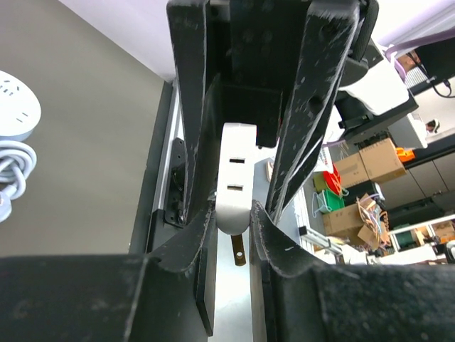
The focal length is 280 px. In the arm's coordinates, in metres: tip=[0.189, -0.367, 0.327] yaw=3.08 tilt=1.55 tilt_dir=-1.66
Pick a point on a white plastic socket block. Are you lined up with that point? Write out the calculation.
White plastic socket block: at (237, 153)
Spot straight below the gripper: (44, 302)
Error right in the image ≈ -0.020 m (as if seen from straight overhead; perspective puts the point's pixel right of the landing spot)
Error up in the image ≈ 0.012 m
Image right, in the arm's axes = (cos(yaw), sin(yaw)) = (cos(3.08), sin(3.08)) = (-0.998, 0.062)
Image up, in the arm's axes = (-sin(yaw), cos(yaw)) = (-0.062, -0.998)
Move = error right × image right + error up × image up = -0.020 × (-0.998, 0.062) + 0.012 × (-0.062, -0.998) = (0.019, -0.013) m
Target = tip + move = (0.189, -0.367) + (0.019, -0.013) = (0.208, -0.380) m
Length of the move = √(0.019² + (-0.013)²) = 0.023 m
Lined up (within 0.02 m)? 0.023 ≥ 0.02, so no
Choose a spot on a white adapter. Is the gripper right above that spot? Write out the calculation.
White adapter: at (19, 105)
Spot straight below the gripper: (44, 302)
Error right in the image ≈ -0.127 m
Error up in the image ≈ 0.213 m
Image right, in the arm's axes = (cos(yaw), sin(yaw)) = (cos(3.08), sin(3.08)) = (-0.998, 0.062)
Image up, in the arm's axes = (-sin(yaw), cos(yaw)) = (-0.062, -0.998)
Move = error right × image right + error up × image up = -0.127 × (-0.998, 0.062) + 0.213 × (-0.062, -0.998) = (0.114, -0.220) m
Target = tip + move = (0.189, -0.367) + (0.114, -0.220) = (0.303, -0.587) m
Length of the move = √(0.114² + (-0.220)²) = 0.248 m
Lined up (within 0.02 m)? 0.248 ≥ 0.02, so no
